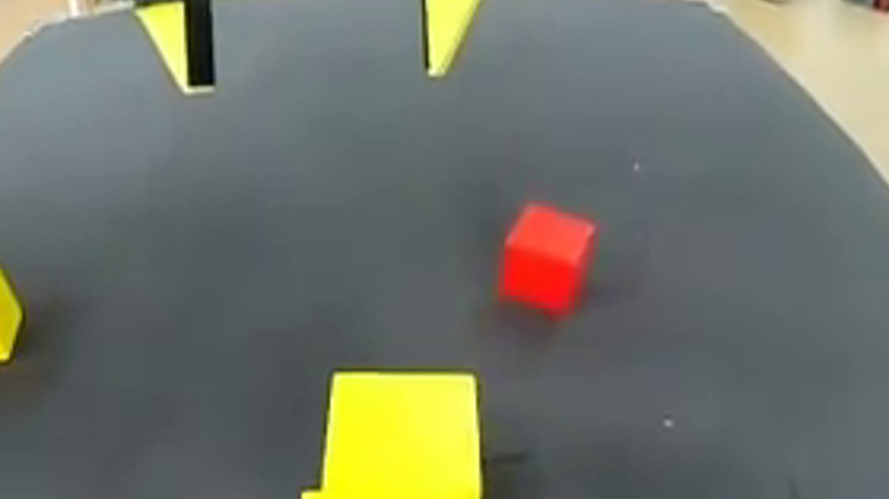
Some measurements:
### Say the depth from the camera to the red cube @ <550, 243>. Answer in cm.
Around 26.4cm

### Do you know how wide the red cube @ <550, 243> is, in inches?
Around 1.3in

